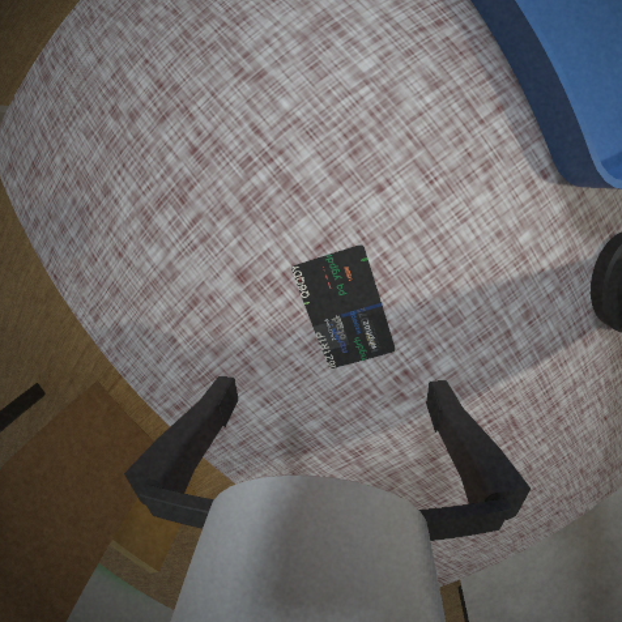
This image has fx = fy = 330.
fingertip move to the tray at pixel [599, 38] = Right: 221 mm, up: 248 mm, forward: 88 mm.
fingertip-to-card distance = 90 mm.
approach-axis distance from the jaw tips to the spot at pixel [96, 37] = 101 mm.
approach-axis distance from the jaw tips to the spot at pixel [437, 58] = 93 mm.
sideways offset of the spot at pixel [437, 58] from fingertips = Right: 71 mm.
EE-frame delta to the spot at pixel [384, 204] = Right: 33 mm, up: 86 mm, forward: 91 mm.
